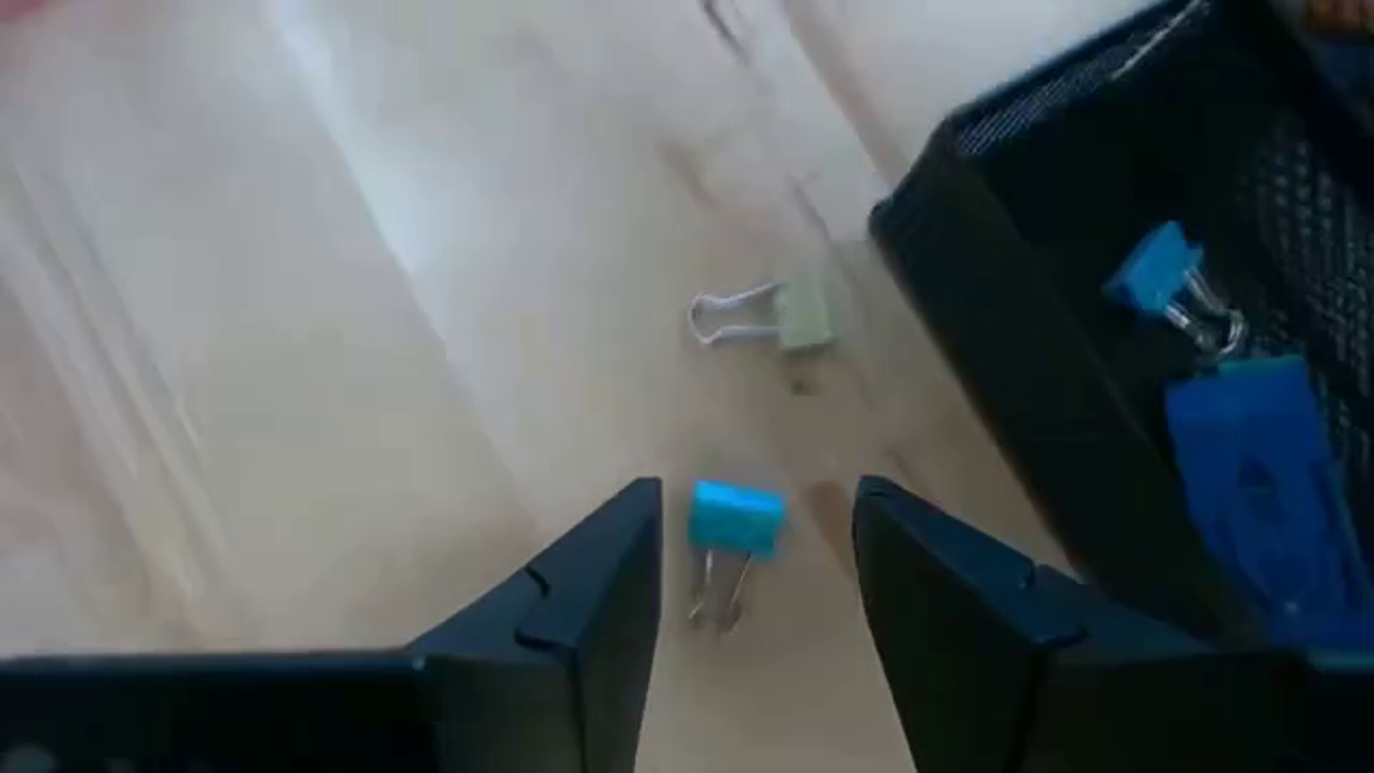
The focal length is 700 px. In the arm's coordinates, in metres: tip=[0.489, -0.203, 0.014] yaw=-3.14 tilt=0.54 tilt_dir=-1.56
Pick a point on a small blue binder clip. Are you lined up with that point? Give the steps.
Small blue binder clip: at (733, 518)
Going straight down, the gripper lands at: (762, 509)
Gap right in the picture: about -0.005 m
Gap up in the picture: about -0.001 m
Picture right, in the arm's axes = (cos(yaw), sin(yaw)) = (cos(-3.14), sin(-3.14)) = (-1.000, -0.002)
Picture up, in the arm's axes = (-sin(yaw), cos(yaw)) = (0.002, -1.000)
Move = gap right * picture right + gap up * picture up = -0.005 * (-1.000, -0.002) + (-0.001) * (0.002, -1.000) = (0.005, 0.001) m
Goal = tip + move = (0.489, -0.203) + (0.005, 0.001) = (0.494, -0.202) m
Distance to move = sqrt(0.005^2 + 0.001^2) = 0.005 m
Lined up (within 0.02 m)? 0.005 < 0.02, so yes
